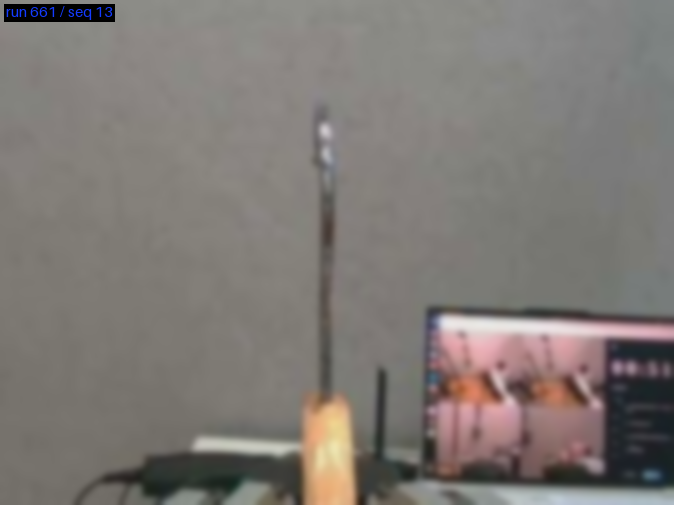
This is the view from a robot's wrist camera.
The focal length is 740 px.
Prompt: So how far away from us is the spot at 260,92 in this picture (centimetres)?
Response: 115.2 cm

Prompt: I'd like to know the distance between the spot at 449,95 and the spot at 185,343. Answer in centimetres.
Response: 56.9 cm

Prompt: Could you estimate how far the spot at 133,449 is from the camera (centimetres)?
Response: 121.5 cm

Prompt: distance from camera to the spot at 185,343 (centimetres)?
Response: 119.5 cm

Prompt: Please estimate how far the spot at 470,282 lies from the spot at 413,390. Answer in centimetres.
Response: 19.6 cm

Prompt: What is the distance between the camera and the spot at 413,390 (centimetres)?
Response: 120.2 cm

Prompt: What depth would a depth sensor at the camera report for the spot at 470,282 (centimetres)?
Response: 118.7 cm

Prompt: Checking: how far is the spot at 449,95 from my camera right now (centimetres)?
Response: 115.4 cm

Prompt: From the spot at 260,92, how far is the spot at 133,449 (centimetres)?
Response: 62.3 cm

